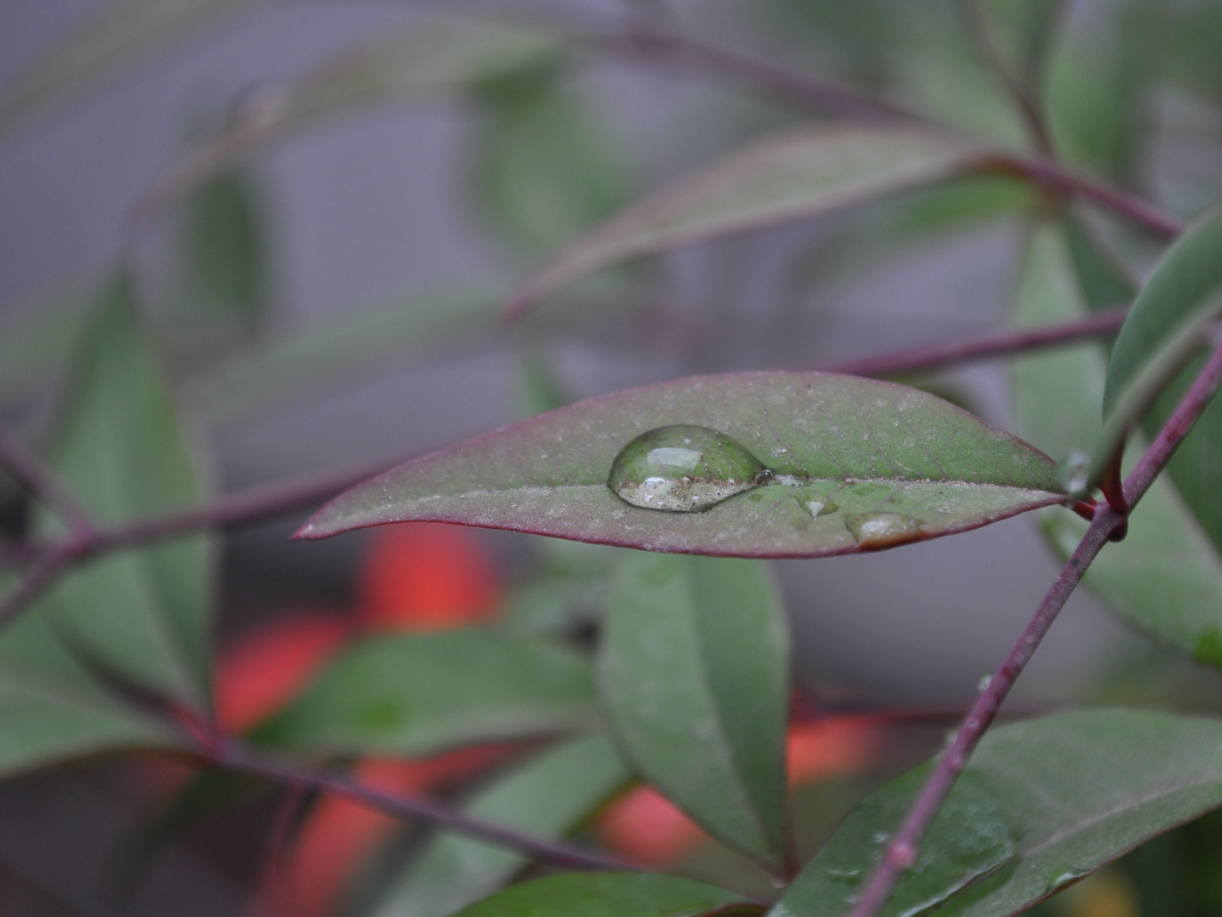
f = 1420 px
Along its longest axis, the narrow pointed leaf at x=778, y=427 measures 0.034 m.
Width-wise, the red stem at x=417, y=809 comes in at 0.001 m.
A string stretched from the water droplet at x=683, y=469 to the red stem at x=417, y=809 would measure 0.034 m.
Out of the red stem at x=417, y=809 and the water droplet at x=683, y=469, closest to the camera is the water droplet.
